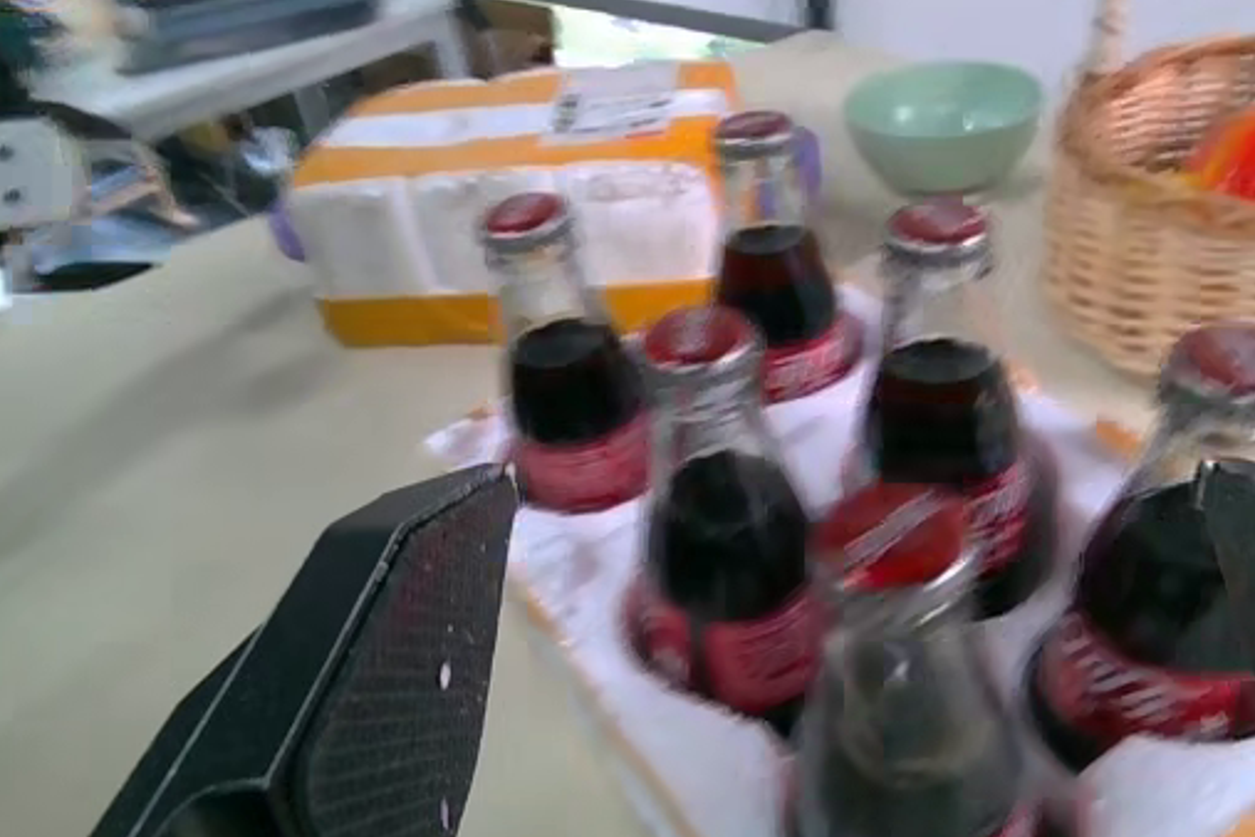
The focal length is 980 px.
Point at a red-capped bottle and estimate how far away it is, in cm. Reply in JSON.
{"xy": [778, 283], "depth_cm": 33.5}
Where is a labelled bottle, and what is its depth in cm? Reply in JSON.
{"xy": [941, 424], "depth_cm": 26.6}
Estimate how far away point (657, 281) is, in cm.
51.5
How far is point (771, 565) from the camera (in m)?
0.245
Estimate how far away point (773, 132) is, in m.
0.324
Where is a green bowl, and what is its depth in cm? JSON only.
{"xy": [964, 110], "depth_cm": 65.9}
